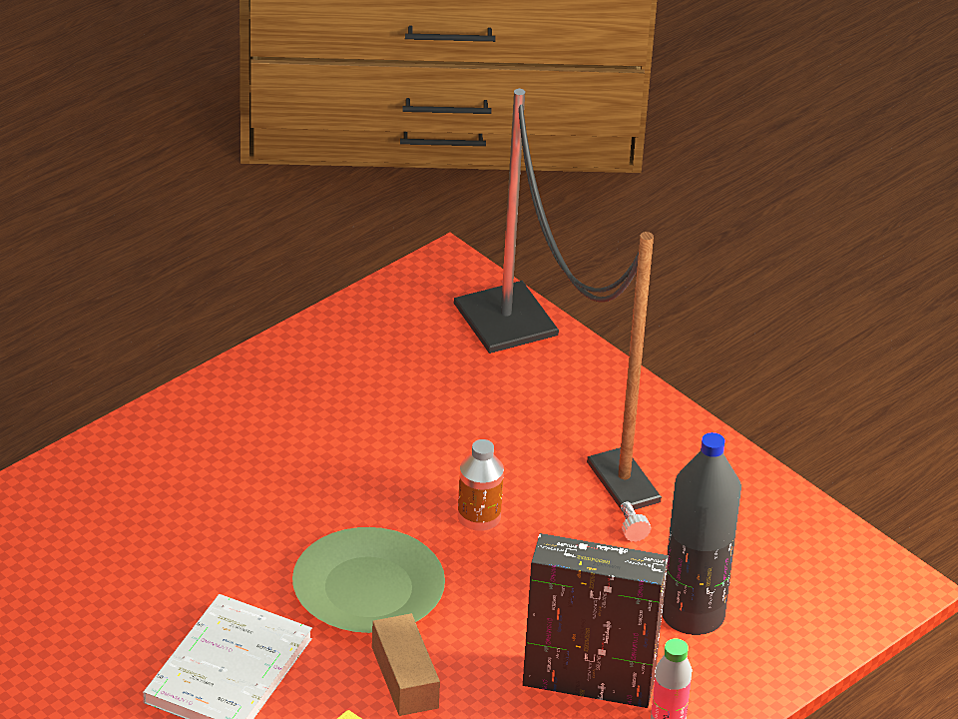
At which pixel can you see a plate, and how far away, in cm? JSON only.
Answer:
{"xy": [367, 577], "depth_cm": 442.8}

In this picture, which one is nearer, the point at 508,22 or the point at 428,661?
the point at 428,661

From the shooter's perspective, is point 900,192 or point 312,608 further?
point 900,192

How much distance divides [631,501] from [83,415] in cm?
140.2

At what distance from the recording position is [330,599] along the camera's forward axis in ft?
14.41

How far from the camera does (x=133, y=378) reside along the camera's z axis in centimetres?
570.4

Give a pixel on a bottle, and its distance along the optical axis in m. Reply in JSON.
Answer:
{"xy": [672, 682], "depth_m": 4.174}

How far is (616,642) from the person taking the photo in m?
4.20

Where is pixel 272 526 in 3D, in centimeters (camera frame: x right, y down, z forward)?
(-28.6, 23.2, 450.4)

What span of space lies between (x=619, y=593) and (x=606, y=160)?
216.4 centimetres

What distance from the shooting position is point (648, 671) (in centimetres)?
422.2

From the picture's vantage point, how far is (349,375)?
4.76 meters

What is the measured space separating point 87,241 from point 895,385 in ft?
4.95

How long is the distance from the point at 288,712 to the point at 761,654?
25.28 inches

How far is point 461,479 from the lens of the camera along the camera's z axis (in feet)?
14.69

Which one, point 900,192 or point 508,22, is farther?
point 900,192

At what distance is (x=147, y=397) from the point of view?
4703mm

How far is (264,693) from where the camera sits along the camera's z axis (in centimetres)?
423.6

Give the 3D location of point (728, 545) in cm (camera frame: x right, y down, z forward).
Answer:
(33.1, 24.6, 428.9)
